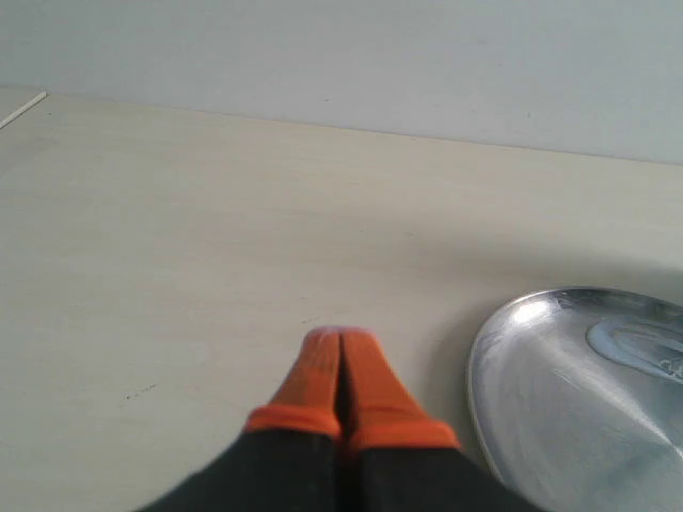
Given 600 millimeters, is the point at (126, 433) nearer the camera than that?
yes

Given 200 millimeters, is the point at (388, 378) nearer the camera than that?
yes

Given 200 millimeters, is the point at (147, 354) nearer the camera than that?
no

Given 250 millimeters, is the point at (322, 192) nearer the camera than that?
no

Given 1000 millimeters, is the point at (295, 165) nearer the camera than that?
yes

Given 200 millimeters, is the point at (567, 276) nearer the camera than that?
no

